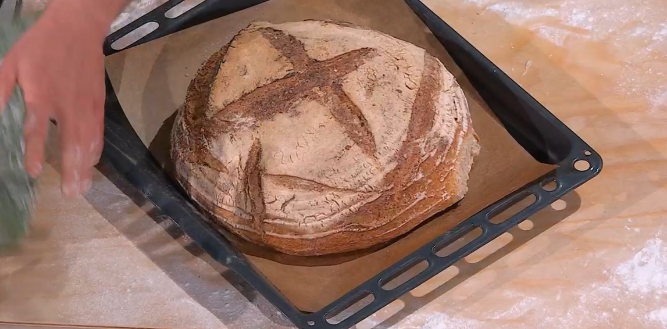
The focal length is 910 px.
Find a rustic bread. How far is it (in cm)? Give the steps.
Pixel: (323, 138)
Edges: (174, 135), (475, 138)
Apparent size = sqrt((475 - 174)^2 + (138 - 135)^2) = 301 px
Physical size: about 31.0 cm
Depth = focal length * physical size / apparent size = 910 * 31.0 / 301 = 93.7 cm
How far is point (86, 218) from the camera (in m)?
1.018
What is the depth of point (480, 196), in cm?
97.4
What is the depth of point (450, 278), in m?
0.956
